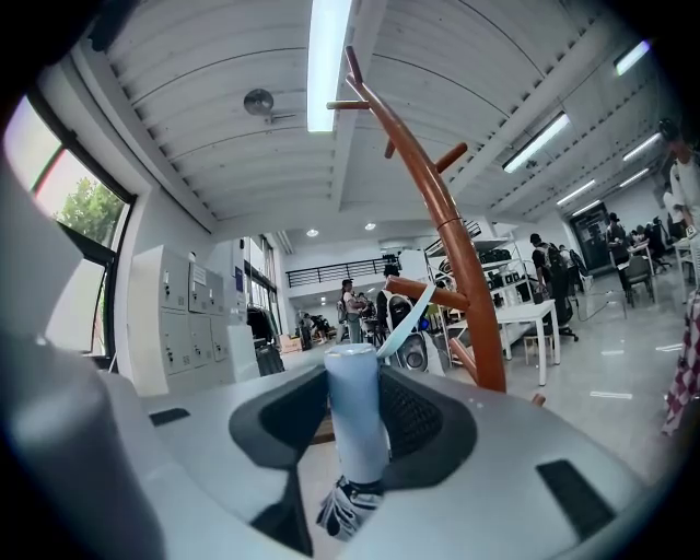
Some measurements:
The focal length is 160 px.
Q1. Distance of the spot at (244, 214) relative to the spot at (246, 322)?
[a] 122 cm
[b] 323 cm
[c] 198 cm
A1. [c] 198 cm

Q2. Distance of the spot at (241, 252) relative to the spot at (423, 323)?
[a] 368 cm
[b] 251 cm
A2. [a] 368 cm

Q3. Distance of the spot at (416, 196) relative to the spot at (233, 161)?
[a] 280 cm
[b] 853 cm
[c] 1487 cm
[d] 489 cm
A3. [a] 280 cm

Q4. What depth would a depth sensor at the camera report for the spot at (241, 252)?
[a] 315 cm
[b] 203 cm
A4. [a] 315 cm

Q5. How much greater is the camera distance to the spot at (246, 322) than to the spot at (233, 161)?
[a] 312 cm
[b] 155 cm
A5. [b] 155 cm

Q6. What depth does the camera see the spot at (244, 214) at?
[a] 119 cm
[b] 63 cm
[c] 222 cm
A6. [c] 222 cm

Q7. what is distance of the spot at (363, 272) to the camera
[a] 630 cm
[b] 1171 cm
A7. [a] 630 cm

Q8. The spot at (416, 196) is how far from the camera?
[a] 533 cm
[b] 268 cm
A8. [b] 268 cm

